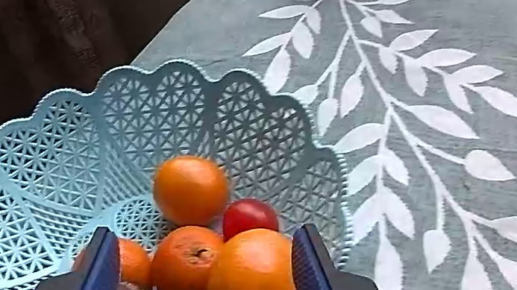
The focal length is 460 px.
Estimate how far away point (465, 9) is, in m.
0.296
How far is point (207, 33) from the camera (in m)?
0.381
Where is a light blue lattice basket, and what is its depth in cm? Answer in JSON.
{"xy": [54, 164], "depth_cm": 27.9}
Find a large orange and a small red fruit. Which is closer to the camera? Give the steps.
Large orange: pixel (254, 279), depth ≈ 16.4 cm
Small red fruit: pixel (251, 216), depth ≈ 20.7 cm
Comparison: 16.4 < 20.7
Closer to the camera: large orange
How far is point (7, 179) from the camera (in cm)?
26.3
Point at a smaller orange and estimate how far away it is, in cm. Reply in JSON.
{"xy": [184, 265], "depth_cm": 19.3}
